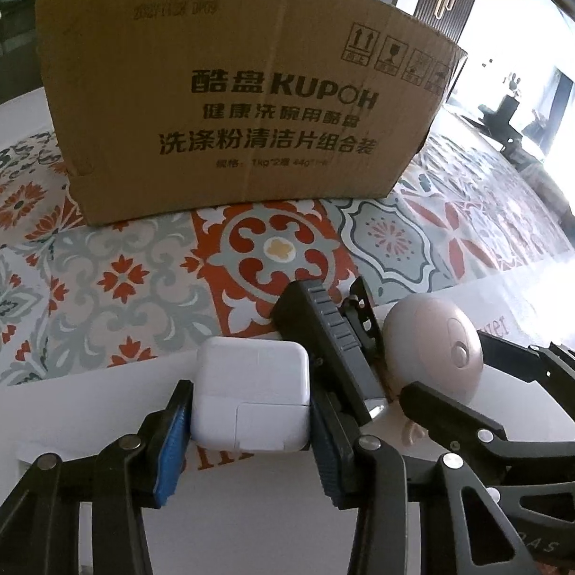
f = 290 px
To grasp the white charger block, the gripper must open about 0.042 metres.
